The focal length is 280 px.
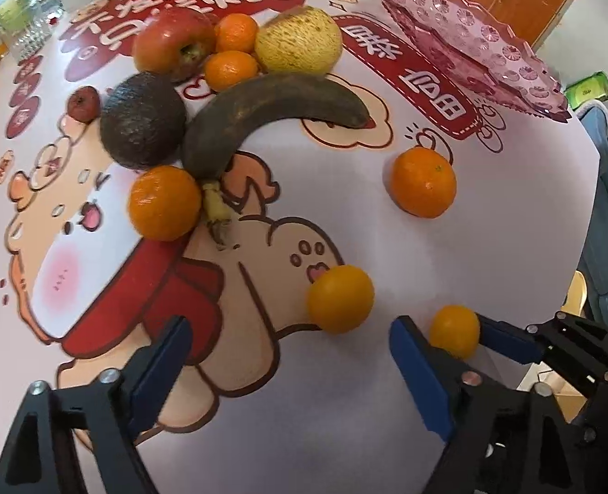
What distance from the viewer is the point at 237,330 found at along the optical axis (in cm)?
14.2

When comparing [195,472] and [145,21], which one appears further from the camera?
[145,21]

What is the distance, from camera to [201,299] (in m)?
0.143

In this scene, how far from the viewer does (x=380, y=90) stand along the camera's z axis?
8.42 inches

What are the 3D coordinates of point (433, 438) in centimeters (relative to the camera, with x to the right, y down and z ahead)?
(8.6, 12.3, 13.7)

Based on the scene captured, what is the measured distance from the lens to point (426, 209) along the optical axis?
159mm

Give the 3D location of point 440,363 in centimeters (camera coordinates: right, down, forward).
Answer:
(4.6, 3.8, 8.0)

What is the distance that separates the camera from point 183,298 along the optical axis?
142mm

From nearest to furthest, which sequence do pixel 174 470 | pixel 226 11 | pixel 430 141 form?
pixel 174 470 → pixel 430 141 → pixel 226 11

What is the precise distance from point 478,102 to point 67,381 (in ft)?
1.440

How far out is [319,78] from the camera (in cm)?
17.0

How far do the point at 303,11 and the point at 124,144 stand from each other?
0.512ft

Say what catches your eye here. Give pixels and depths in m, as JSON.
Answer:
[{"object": "small dark red fruit", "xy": [83, 103], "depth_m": 0.147}, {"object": "dark banana", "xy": [270, 112], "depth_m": 0.166}]

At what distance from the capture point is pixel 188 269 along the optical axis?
14.7cm

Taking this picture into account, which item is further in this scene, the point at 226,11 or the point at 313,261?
the point at 226,11

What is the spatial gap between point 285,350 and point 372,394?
0.057 meters

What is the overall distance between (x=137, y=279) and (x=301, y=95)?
0.153 metres

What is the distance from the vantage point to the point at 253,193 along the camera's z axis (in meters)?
0.166
